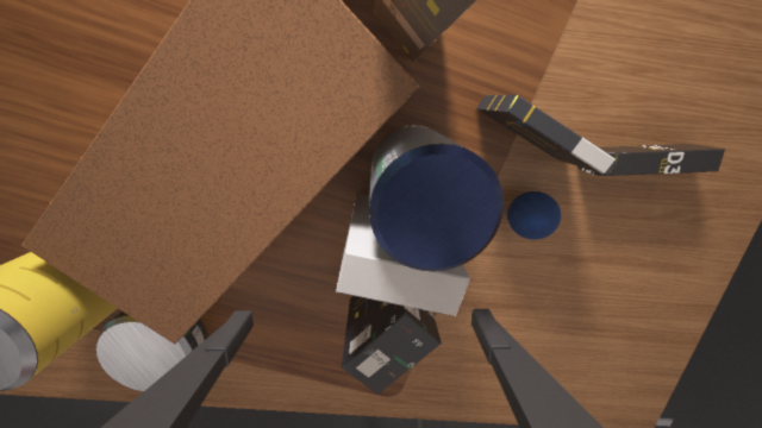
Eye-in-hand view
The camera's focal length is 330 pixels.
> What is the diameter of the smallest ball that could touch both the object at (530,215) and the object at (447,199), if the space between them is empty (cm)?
5.3 centimeters
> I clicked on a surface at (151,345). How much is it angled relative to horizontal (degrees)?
0 deg
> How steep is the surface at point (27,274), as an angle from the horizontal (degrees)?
90 deg
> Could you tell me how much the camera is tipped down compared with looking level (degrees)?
71 deg
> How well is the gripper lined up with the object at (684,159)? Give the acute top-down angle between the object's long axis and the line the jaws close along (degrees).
1 deg
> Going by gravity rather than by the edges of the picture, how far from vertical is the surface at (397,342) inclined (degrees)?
90 deg
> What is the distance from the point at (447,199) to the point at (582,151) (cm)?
11.4 centimeters
